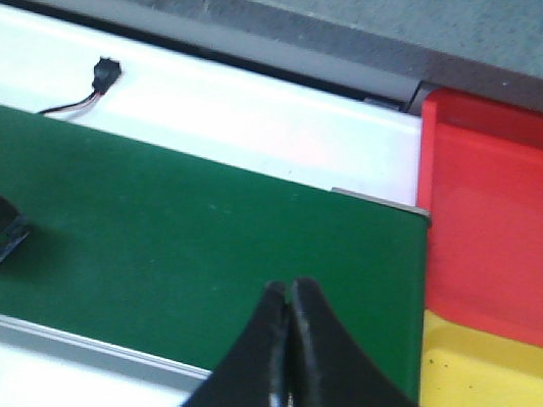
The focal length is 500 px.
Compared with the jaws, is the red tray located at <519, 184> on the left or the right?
To reach the red tray located at <519, 184>, the hand has to go right.
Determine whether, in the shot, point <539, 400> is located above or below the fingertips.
Point <539, 400> appears below the fingertips in the shot.
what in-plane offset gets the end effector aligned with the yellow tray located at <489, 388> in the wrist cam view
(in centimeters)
Getting the TCP in line with the yellow tray located at <489, 388> takes 14.6 centimetres right and 20.6 centimetres down.
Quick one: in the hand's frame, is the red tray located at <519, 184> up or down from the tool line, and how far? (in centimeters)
The up/down move of the end effector in its own frame that lines it up with the red tray located at <519, 184> is 10.5 centimetres down.
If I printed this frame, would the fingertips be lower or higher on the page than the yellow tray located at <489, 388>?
The fingertips are higher in the frame.
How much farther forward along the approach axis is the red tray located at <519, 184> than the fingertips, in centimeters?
The forward distance from the fingertips along the tool axis to the red tray located at <519, 184> is 37.1 centimetres.
